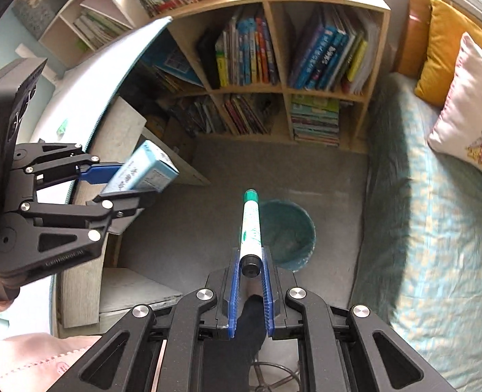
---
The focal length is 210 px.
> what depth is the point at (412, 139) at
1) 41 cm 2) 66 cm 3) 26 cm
1
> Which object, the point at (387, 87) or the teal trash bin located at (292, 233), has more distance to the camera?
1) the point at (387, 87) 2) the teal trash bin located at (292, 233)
2
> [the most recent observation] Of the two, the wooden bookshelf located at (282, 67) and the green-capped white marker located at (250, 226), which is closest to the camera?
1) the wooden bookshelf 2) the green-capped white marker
2
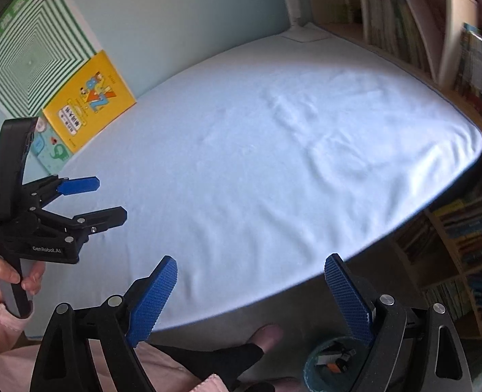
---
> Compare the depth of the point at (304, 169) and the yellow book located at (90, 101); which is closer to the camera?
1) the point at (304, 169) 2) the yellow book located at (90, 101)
1
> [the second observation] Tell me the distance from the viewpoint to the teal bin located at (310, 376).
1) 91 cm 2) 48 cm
2
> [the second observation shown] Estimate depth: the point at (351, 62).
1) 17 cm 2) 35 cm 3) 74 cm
2
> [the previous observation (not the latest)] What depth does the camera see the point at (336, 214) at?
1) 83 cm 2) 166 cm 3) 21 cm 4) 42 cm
1
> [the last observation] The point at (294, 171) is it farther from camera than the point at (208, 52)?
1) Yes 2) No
2
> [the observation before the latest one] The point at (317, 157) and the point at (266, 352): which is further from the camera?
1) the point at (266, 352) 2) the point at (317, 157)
2
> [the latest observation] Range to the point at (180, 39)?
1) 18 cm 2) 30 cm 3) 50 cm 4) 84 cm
3
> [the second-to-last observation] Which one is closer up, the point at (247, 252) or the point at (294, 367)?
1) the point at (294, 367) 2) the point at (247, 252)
2
